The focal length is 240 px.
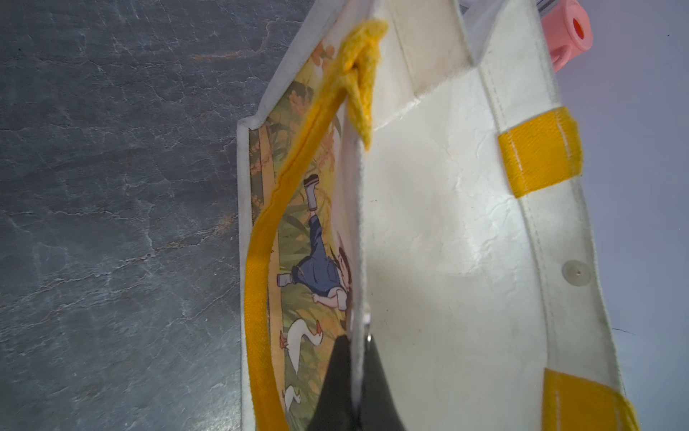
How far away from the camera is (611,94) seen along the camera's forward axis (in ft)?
1.624

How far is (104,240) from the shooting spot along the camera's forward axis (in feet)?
0.676

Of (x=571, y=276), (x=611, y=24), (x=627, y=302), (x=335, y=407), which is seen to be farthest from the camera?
(x=627, y=302)

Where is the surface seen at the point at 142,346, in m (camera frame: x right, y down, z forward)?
(-0.175, 0.107, 0.207)

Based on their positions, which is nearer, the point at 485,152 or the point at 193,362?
the point at 485,152

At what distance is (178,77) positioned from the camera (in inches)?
9.82

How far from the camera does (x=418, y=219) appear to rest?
199 millimetres

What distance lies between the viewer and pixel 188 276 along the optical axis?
22.8 centimetres

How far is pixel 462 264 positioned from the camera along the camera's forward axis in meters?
0.200

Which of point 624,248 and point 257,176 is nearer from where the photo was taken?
point 257,176

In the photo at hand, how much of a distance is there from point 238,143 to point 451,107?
212 mm

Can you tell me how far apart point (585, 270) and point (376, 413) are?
0.204 metres

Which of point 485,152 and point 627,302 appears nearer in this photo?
point 485,152

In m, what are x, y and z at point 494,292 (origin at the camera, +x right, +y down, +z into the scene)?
(0.122, 0.062, 0.200)

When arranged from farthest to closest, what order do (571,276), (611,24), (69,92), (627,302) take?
1. (627,302)
2. (611,24)
3. (69,92)
4. (571,276)

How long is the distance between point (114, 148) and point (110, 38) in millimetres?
102

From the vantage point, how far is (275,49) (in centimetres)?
30.1

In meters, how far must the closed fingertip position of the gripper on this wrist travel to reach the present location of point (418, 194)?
0.139

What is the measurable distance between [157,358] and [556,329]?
0.329 metres

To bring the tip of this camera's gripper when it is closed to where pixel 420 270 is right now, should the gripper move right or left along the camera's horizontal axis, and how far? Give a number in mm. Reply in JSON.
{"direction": "right", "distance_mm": 60}

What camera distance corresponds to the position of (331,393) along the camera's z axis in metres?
0.068

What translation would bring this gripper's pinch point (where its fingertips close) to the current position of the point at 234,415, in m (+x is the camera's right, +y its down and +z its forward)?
(-0.106, 0.129, 0.132)

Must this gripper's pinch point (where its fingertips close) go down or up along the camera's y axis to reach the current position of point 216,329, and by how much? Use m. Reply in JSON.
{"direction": "down", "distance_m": 0.055}

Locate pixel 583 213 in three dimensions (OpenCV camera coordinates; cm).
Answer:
(17.3, 0.1, 17.6)

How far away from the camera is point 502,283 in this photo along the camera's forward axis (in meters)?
0.200

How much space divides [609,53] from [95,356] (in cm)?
89.7

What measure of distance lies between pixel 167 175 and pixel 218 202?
50mm
